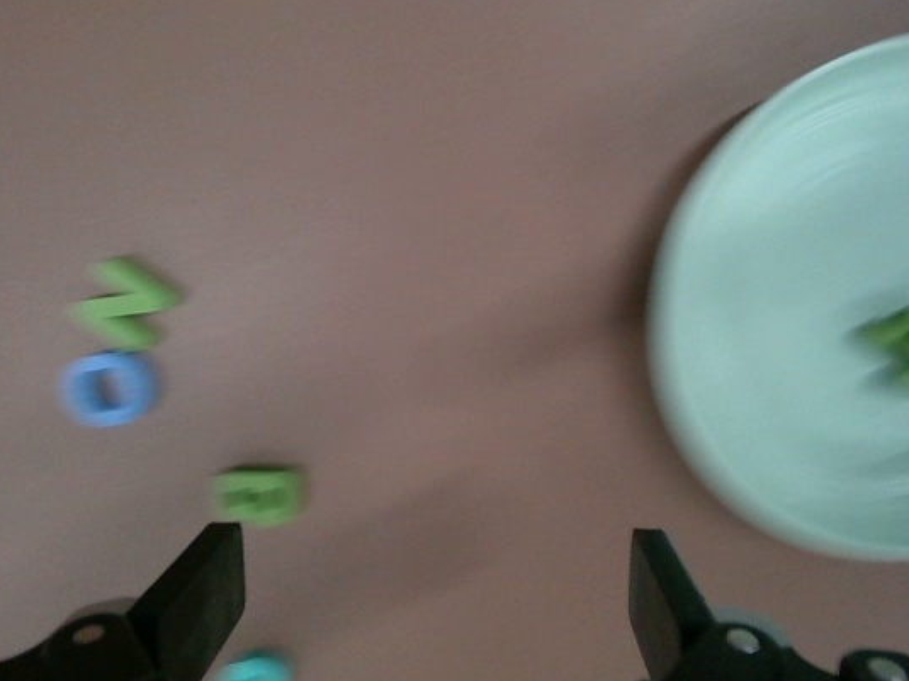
> Is the pale green plate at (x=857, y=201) positioned to the left or right of the gripper in this frame?
right
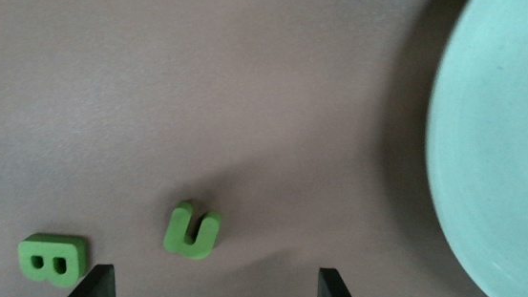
> Is the pale green plate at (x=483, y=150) positioned to the left or right of the gripper in this frame?
right
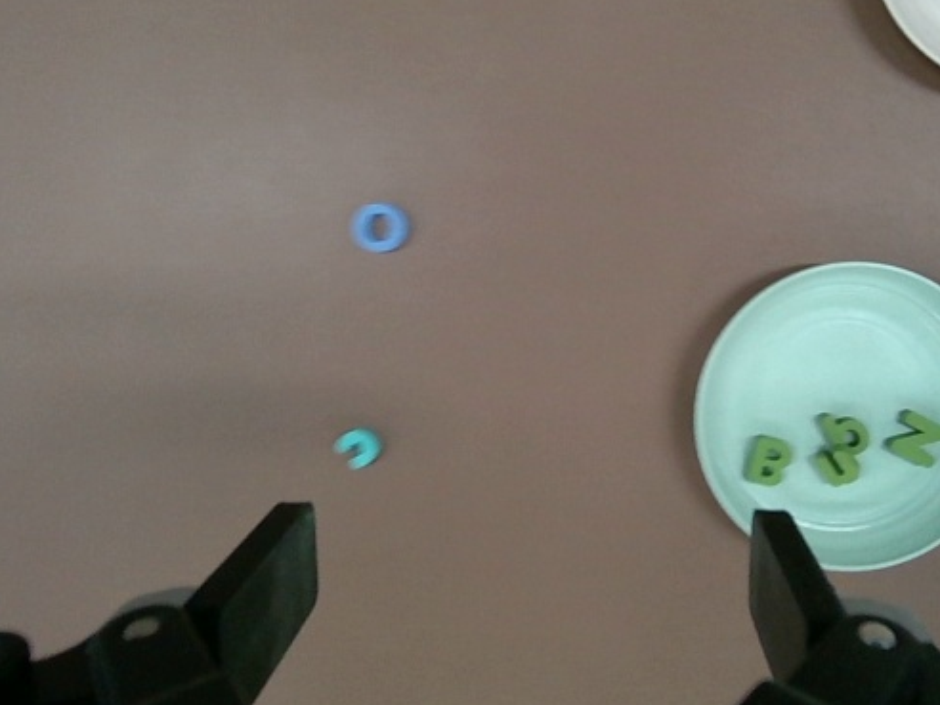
> Is the pale green plate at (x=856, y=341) positioned to the left or right of the gripper in this frame?
right
